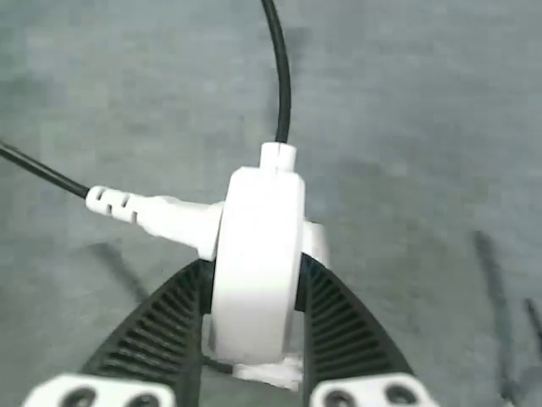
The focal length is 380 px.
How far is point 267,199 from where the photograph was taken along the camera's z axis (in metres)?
0.122

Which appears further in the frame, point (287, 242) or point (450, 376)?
point (450, 376)

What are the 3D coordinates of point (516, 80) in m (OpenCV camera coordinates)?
(0.198, -0.094, 0.305)

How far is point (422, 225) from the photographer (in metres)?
0.286

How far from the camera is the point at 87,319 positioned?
0.247 meters

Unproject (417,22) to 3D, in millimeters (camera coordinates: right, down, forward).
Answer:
(115, -134, 293)

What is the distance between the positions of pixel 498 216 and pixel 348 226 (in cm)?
12.1

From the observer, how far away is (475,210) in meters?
0.294

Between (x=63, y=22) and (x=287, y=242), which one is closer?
(x=287, y=242)

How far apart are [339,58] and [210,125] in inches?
4.19

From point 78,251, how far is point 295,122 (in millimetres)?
169

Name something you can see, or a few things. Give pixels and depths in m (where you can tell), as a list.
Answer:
- white round connector [258, 247]: 0.117 m
- ribbed white plug [157, 212]: 0.131 m
- black cord [279, 76]

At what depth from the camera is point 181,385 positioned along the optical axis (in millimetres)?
78

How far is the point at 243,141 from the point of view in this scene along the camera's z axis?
26.8cm

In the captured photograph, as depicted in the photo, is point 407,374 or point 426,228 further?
point 426,228

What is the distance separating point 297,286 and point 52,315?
196 millimetres

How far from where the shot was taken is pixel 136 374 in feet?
0.262

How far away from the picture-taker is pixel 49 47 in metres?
0.251
